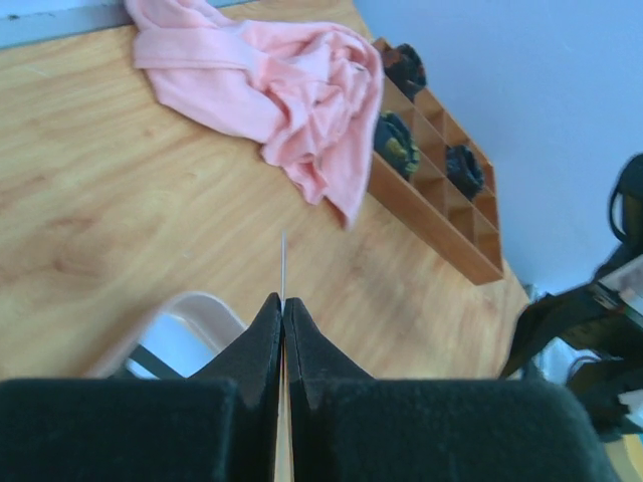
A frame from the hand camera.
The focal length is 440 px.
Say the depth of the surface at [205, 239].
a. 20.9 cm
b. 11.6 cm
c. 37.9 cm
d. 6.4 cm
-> c. 37.9 cm
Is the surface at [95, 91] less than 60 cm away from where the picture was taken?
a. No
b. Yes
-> b. Yes
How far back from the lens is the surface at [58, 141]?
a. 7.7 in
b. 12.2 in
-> b. 12.2 in
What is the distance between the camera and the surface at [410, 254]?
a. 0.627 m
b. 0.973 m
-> a. 0.627 m
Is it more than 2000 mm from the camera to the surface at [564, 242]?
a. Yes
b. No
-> b. No
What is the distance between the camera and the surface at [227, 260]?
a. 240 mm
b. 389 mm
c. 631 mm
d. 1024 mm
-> b. 389 mm
